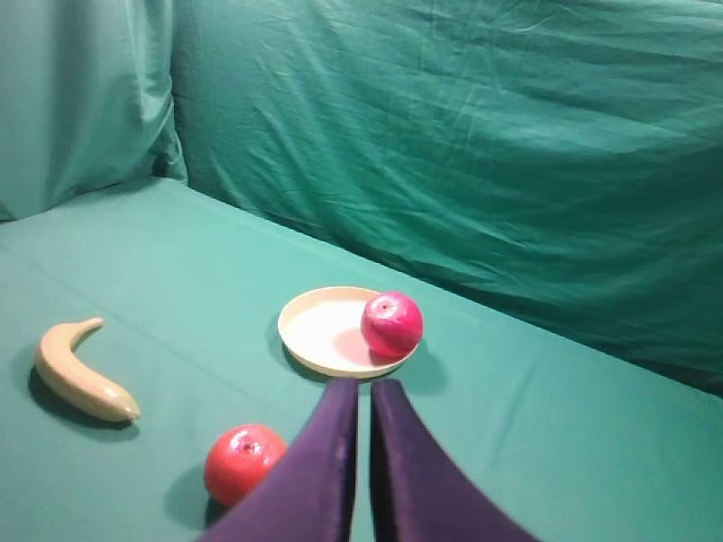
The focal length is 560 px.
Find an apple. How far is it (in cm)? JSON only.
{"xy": [392, 323], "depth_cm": 66.1}
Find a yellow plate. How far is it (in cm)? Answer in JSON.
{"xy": [314, 334], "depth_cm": 72.9}
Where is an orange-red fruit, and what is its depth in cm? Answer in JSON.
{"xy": [243, 463], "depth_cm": 48.4}
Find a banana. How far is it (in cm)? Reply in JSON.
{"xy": [80, 374], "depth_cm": 58.7}
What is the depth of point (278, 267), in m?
0.879
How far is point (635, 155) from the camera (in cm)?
67.6
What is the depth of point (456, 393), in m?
0.662
